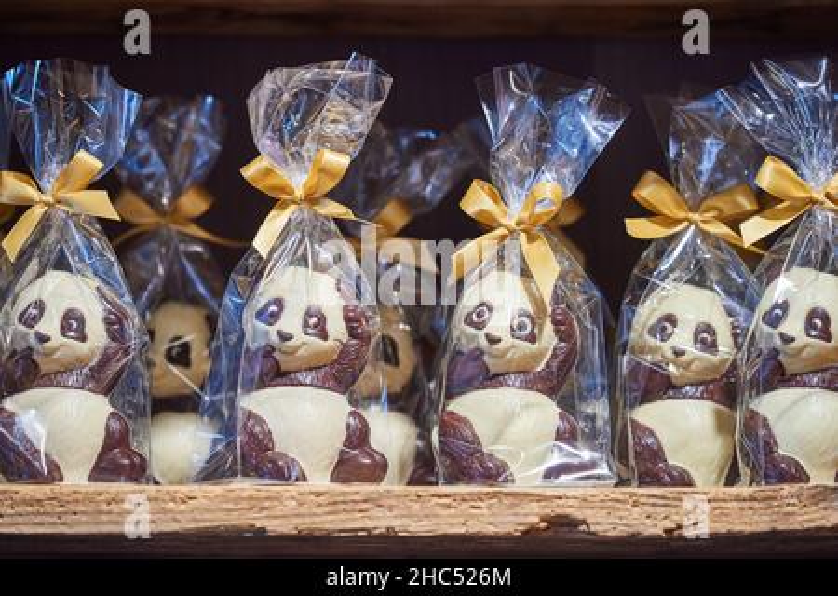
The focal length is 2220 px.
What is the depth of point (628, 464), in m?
1.38
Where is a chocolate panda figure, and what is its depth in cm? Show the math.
Location: (306, 382)
Opposite edges: (297, 267), (313, 481)
Span in the image = √((313 − 297)² + (481 − 267)²) = 215 px
Actual span ≈ 12.8 cm
Distance = focal length × actual span / span in the image = 2220 × 12.8 / 215 = 132.2 cm
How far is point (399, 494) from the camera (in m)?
1.27
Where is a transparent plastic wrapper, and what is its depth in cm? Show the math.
Location: (302, 297)
Opposite edges: (287, 479), (317, 66)
Span in the image = √((317 − 287)² + (479 − 66)²) = 414 px
Actual span ≈ 25.0 cm
Distance = focal length × actual span / span in the image = 2220 × 25.0 / 414 = 134.1 cm
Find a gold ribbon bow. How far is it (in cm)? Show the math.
Location: (684, 215)
Opposite edges: (626, 218), (755, 211)
Span in the image = √((755 − 626)² + (218 − 211)²) = 129 px
Actual span ≈ 8.1 cm
Distance = focal length × actual span / span in the image = 2220 × 8.1 / 129 = 139.4 cm
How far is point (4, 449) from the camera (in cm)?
130.9
